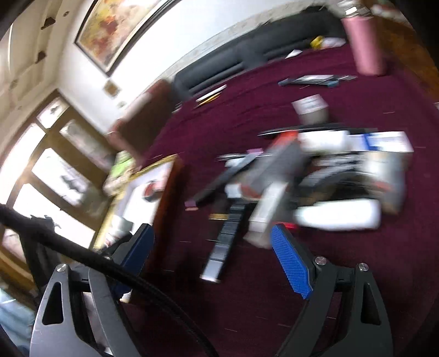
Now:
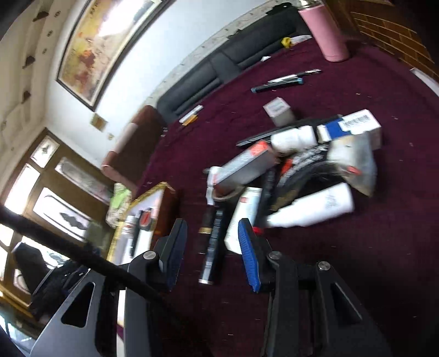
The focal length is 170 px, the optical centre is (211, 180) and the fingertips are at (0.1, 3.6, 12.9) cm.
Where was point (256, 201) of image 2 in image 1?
[279, 196]
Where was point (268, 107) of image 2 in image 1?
[297, 103]
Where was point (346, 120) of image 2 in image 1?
[380, 136]
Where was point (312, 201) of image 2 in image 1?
[340, 208]
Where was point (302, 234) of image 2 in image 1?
[326, 237]
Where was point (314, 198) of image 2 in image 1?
[342, 205]
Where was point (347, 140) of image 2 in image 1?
[382, 156]
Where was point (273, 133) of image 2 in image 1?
[301, 131]
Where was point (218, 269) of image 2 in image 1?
[228, 264]
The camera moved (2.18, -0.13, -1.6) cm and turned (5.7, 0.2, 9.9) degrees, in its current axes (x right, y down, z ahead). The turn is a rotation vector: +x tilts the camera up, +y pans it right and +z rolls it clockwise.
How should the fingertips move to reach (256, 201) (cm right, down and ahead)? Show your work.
In image 1: (279, 196)
Lens distortion: too large to triangulate
Estimated depth ~ 19.2 cm
Right of the camera ~ 5.3 cm
Down from the camera ~ 2.5 cm
From the fingertips = (right, down, depth) - fingertips = (5.3, 2.5, 19.2) - (0.1, 3.6, 12.9) = (5.2, -1.1, 6.3) cm
Is that point where the fingertips would close? no
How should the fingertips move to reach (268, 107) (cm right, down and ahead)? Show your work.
In image 1: (297, 103)
Lens distortion: too large to triangulate
Estimated depth ~ 25.3 cm
Right of the camera ~ 9.5 cm
Down from the camera ~ -12.2 cm
From the fingertips = (right, down, depth) - fingertips = (9.5, -12.2, 25.3) - (0.1, 3.6, 12.9) = (9.4, -15.8, 12.4) cm
Is that point where the fingertips would close? no
